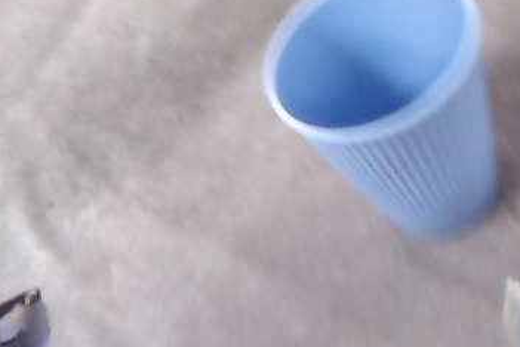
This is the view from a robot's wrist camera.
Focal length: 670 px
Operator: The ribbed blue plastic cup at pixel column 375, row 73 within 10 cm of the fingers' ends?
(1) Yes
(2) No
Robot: 2
